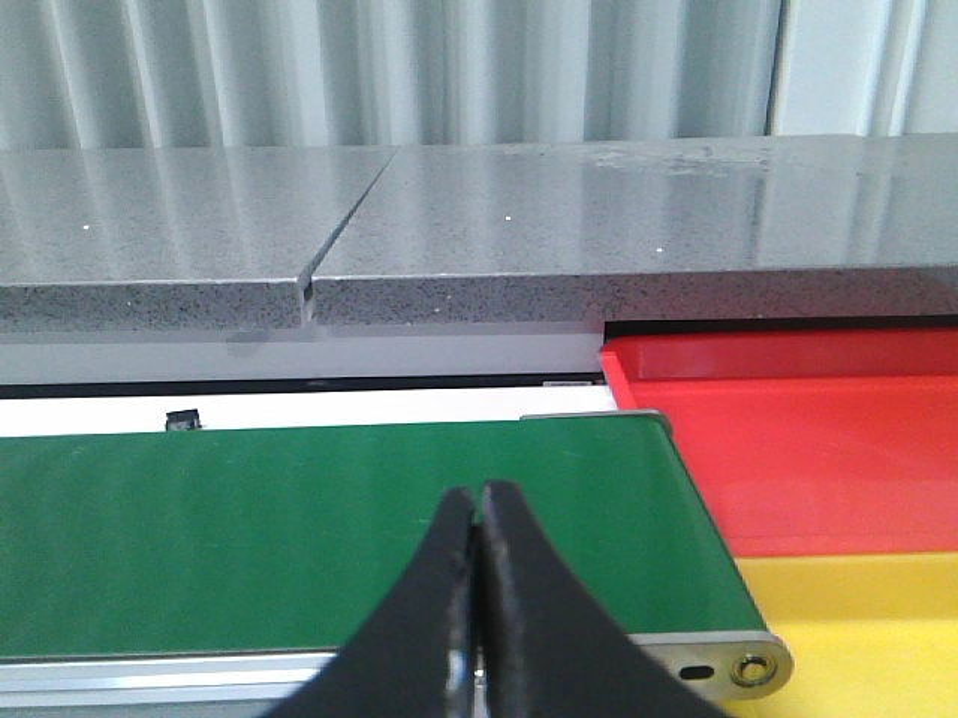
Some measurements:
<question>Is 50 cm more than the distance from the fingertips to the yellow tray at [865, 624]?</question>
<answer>Yes.</answer>
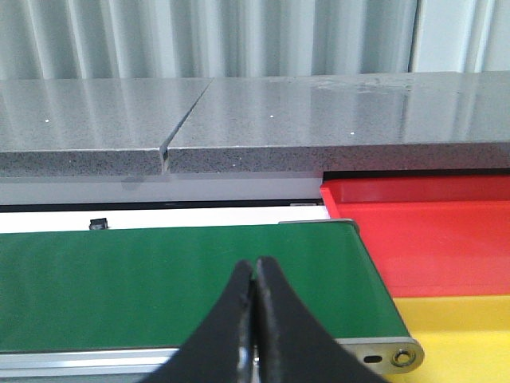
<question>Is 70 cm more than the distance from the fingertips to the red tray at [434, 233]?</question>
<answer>Yes.</answer>
